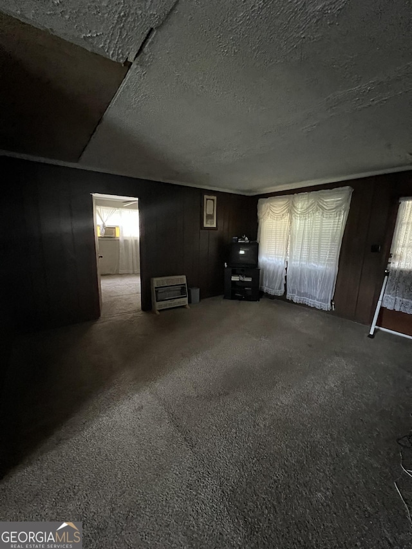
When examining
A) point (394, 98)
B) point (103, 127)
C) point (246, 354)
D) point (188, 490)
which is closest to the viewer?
point (188, 490)

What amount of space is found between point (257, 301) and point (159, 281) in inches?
79.5

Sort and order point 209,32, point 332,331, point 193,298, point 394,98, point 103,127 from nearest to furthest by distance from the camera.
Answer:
point 209,32
point 394,98
point 103,127
point 332,331
point 193,298

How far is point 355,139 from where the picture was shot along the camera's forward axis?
6.63ft

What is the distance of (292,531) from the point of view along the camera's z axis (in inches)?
39.5

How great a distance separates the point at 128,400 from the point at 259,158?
2.87m

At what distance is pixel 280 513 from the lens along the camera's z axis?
107 centimetres

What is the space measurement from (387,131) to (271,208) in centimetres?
261

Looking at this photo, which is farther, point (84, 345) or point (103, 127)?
point (84, 345)

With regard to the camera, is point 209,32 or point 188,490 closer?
point 209,32

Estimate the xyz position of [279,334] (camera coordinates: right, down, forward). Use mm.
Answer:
(1015, 831, 2990)

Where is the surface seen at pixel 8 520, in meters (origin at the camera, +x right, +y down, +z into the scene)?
(-0.93, 1.15, 1.01)

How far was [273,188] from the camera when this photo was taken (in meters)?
4.31

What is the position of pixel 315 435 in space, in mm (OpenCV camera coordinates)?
(758, 1118, 1496)

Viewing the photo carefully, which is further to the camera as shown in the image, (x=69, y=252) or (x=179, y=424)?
(x=69, y=252)

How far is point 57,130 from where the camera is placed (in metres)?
1.96

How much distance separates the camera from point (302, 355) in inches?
97.3

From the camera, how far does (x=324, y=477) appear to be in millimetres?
1232

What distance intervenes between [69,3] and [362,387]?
3.10 m

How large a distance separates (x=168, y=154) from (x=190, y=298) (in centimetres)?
261

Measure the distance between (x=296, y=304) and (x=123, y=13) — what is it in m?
4.32

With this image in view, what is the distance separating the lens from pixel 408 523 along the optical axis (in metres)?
1.04
